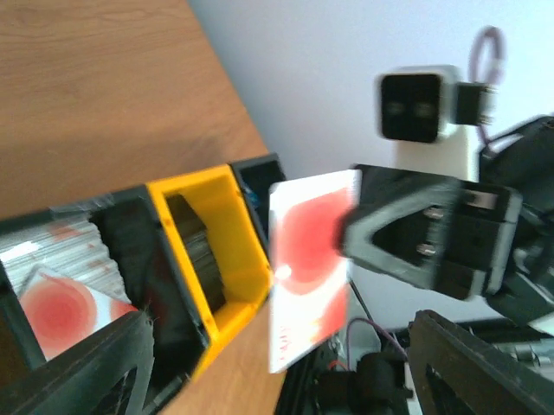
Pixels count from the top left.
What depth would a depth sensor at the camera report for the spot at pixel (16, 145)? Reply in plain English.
The camera is 268 mm from the spot at pixel (16, 145).
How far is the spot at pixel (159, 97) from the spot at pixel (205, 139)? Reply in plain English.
Just about 84 mm.
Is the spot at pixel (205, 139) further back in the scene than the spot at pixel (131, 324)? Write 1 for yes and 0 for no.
1
